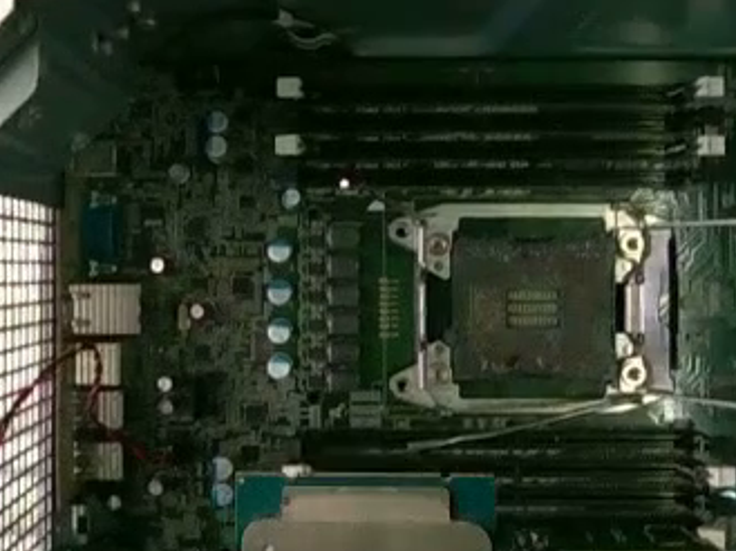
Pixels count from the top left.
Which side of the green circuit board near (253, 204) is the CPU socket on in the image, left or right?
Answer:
right
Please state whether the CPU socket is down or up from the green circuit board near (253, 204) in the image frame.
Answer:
down
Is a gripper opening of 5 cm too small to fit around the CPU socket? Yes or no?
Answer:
yes
